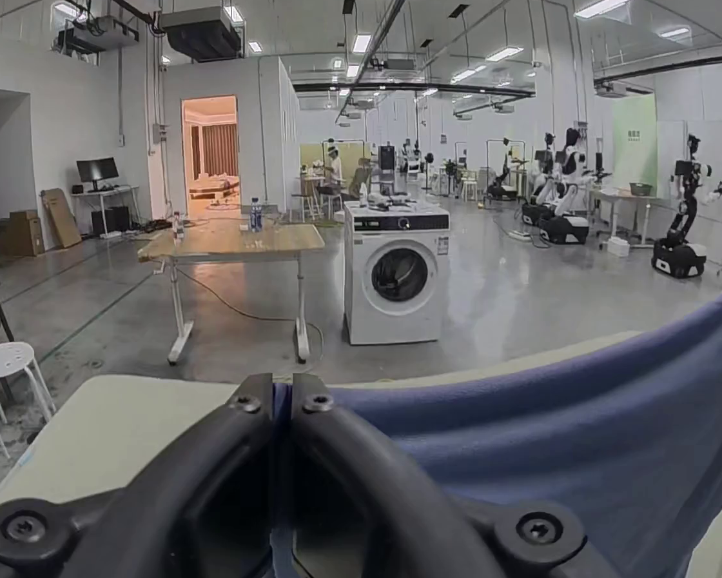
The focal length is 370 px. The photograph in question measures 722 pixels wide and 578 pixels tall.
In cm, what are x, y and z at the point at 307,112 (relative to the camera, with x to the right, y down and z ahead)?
(-111.1, -391.8, 742.4)

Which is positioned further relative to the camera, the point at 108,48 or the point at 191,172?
the point at 191,172

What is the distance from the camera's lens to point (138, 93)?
4.86 meters

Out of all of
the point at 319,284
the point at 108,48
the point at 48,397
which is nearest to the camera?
the point at 48,397

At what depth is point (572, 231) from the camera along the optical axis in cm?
451.7

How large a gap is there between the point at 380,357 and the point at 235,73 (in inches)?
237.70

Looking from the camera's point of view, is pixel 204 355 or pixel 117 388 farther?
pixel 204 355

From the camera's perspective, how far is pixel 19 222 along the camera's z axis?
3.40 meters

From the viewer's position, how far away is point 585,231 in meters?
4.53

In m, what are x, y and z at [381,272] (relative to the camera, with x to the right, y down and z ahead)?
(0.136, -0.104, 2.384)

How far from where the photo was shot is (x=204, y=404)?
885mm

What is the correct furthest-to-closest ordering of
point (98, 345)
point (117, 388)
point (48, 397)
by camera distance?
1. point (98, 345)
2. point (48, 397)
3. point (117, 388)

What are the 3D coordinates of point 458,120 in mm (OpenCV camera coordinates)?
(2382, -3703, 7668)

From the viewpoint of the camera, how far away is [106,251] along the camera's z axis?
4096 mm

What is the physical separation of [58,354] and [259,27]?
28.404 feet

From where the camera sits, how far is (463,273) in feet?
12.24

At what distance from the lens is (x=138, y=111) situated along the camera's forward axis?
4.98 m

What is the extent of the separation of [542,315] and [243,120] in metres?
5.87

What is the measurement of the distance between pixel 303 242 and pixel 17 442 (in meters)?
1.77

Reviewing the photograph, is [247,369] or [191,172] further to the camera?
[191,172]

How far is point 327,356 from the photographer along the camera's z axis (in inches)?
86.60

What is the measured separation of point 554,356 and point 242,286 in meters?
2.73

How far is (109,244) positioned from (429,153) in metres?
6.60
